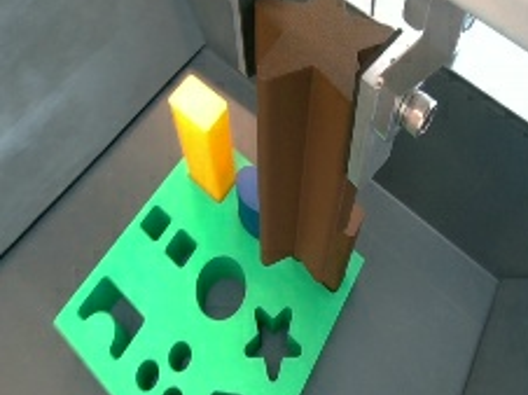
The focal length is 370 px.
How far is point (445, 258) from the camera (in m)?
0.457
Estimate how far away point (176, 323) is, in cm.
36.3
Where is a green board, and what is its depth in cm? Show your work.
Pixel: (150, 321)
Edges: (95, 272), (305, 384)
Apparent span = √((305 - 95)² + (384 - 272)²) = 238 px
True span ≈ 23.3 cm
Depth = focal length × true span / apparent span = 370 × 23.3 / 238 = 36.2 cm
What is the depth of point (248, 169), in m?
0.380
